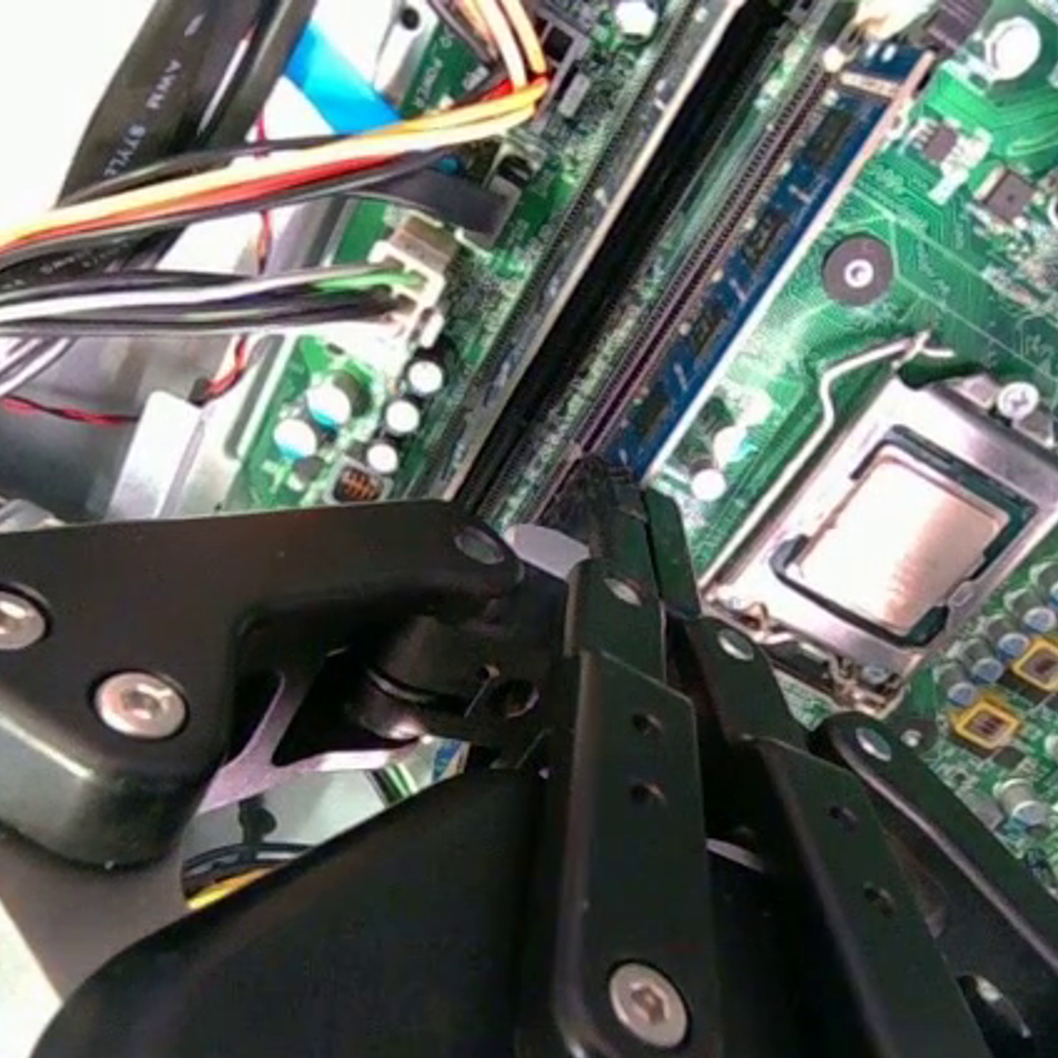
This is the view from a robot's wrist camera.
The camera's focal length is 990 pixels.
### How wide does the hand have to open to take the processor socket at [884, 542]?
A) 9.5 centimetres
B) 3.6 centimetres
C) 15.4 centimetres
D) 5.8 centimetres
D

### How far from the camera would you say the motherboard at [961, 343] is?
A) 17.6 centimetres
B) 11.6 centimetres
A

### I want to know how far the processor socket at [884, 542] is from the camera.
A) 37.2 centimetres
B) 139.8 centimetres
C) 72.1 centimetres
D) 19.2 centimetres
D

